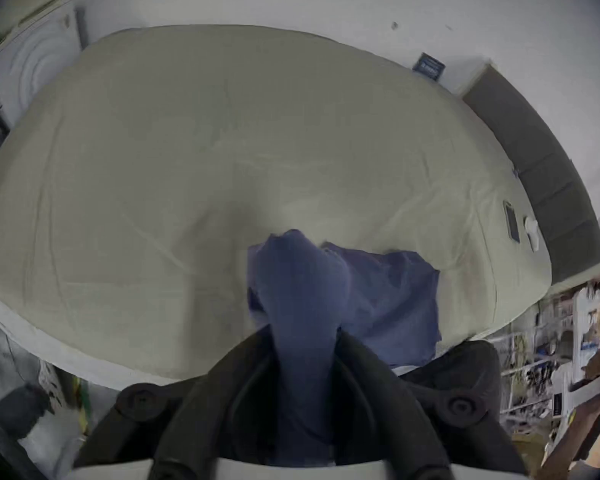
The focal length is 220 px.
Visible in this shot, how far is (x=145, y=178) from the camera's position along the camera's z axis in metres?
0.255

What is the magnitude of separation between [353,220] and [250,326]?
20.4cm

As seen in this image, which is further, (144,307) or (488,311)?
(488,311)

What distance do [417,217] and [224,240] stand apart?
0.327m

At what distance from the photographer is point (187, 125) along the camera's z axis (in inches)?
11.92

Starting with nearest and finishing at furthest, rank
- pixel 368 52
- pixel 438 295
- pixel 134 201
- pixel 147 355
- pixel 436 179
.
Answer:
pixel 147 355 < pixel 134 201 < pixel 438 295 < pixel 436 179 < pixel 368 52

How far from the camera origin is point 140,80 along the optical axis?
322mm

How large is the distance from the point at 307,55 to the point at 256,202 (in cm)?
59.1

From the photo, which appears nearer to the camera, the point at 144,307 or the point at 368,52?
the point at 144,307

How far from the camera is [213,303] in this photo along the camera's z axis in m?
0.229

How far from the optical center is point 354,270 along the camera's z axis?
0.262 m

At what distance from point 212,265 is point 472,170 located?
0.707 meters

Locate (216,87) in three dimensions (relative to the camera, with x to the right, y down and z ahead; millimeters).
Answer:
(-178, -314, 354)

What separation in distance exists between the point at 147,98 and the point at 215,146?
232 millimetres

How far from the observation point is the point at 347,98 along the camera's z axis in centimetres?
44.8

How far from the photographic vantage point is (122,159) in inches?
10.02

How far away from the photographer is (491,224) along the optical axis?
0.434 metres

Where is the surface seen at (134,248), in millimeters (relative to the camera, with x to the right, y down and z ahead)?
(-210, 14, 224)

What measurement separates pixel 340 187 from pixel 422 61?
1.128 metres

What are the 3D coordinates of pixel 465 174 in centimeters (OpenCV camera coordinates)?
(46.4, -17.7, 47.0)

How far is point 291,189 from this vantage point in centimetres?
30.6

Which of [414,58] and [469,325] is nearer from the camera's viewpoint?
[469,325]

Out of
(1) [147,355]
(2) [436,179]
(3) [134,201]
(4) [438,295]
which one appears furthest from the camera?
(2) [436,179]
